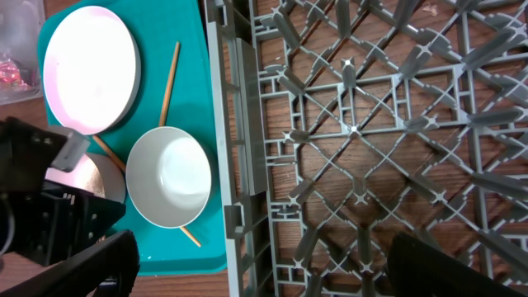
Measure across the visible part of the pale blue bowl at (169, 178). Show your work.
Physical size ≈ 12.0 cm
Edge pixels: (168, 126), (168, 228)
Size in the image = 228 - 126 = 102 px
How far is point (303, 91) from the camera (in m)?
0.287
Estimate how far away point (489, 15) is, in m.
0.233
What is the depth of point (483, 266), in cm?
24.9
